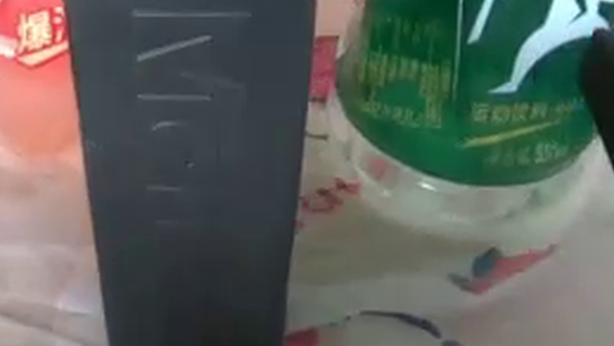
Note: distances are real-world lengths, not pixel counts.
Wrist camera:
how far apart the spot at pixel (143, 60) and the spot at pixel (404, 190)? ~0.095 m
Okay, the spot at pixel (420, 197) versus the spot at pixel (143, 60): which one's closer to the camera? the spot at pixel (143, 60)
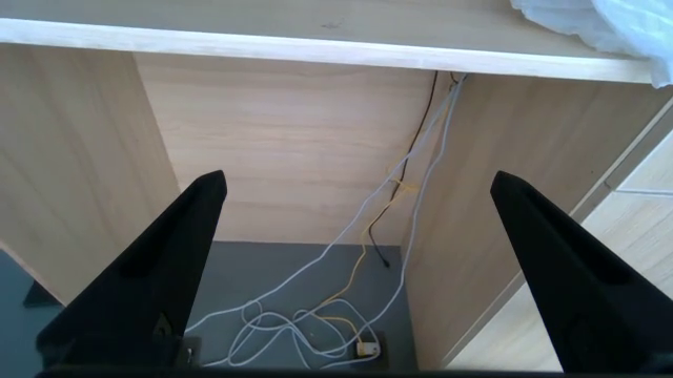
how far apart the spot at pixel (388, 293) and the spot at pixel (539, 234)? ~1.135 m
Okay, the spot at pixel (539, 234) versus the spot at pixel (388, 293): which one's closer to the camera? the spot at pixel (539, 234)
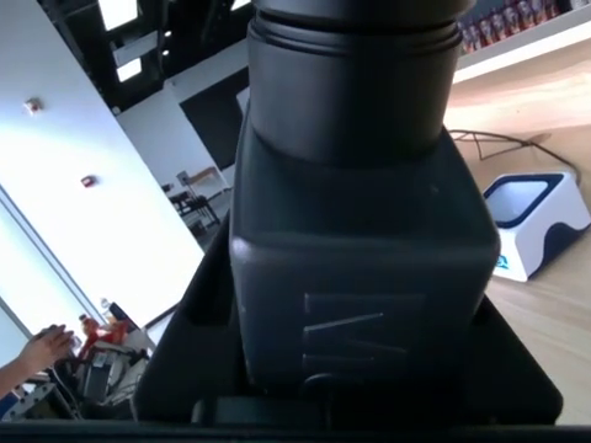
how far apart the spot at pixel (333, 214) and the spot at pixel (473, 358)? ~0.043 m
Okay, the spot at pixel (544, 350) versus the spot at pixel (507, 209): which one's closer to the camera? the spot at pixel (544, 350)
